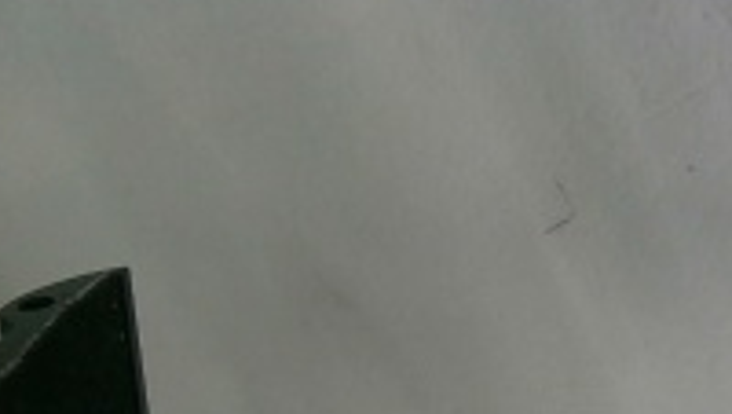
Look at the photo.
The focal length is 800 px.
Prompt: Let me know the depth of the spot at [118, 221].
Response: 12.9 cm

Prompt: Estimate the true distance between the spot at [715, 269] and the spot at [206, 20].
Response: 8.9 cm

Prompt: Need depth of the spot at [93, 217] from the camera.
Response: 12.9 cm

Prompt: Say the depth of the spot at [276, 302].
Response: 13.0 cm

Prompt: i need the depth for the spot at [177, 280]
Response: 13.0 cm

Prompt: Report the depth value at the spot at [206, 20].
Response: 12.3 cm

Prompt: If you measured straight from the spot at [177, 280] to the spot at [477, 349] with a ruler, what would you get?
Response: 5.0 cm

